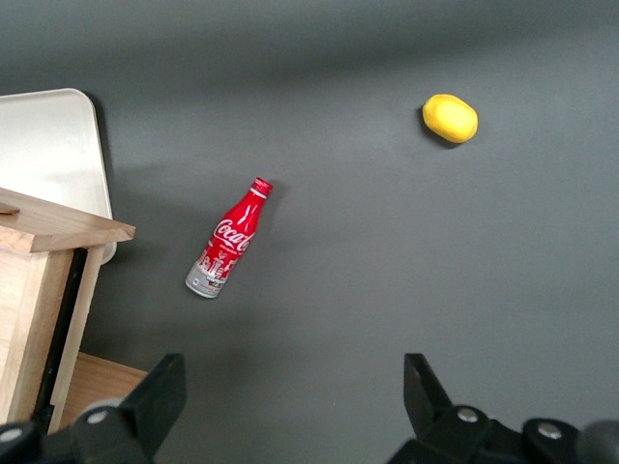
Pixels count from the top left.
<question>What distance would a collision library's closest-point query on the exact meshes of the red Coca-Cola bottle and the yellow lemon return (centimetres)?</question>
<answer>24</answer>
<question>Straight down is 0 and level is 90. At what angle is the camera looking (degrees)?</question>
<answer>7</answer>
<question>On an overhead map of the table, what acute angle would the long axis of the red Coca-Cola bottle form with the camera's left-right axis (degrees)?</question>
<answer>58</answer>
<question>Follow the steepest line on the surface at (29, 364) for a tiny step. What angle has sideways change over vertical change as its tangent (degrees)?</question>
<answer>5</answer>
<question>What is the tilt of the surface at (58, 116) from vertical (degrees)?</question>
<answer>89</answer>
